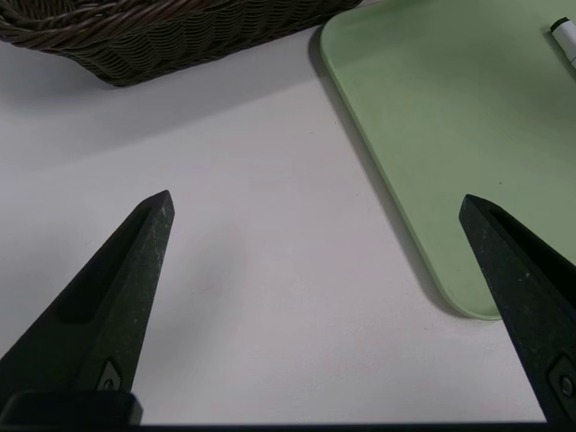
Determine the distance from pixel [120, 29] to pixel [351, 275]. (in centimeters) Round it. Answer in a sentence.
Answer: The estimated distance from pixel [351, 275] to pixel [120, 29] is 21 centimeters.
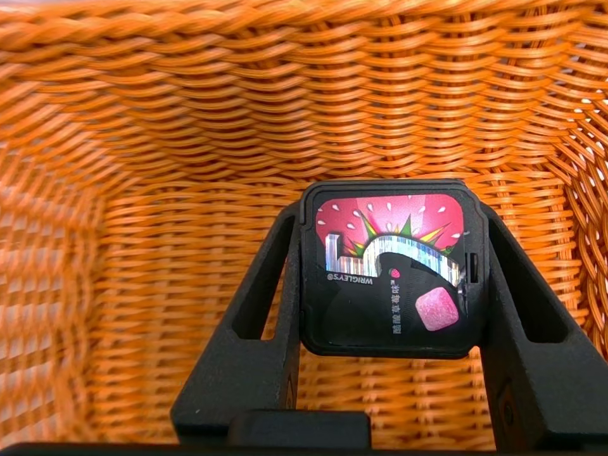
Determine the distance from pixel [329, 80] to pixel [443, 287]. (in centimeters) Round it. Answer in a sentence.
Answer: The estimated distance from pixel [443, 287] to pixel [329, 80] is 11 centimeters.
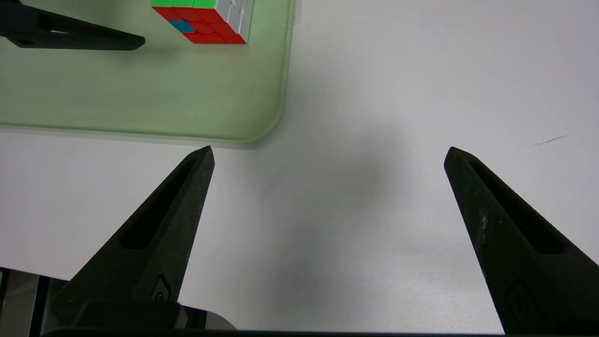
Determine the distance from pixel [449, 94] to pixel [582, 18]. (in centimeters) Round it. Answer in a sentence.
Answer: The estimated distance from pixel [582, 18] to pixel [449, 94] is 10 centimeters.
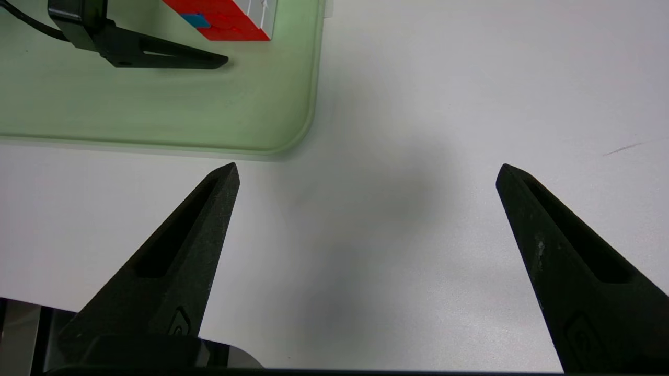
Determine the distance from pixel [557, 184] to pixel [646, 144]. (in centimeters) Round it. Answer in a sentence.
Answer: The estimated distance from pixel [646, 144] to pixel [557, 184] is 5 centimeters.
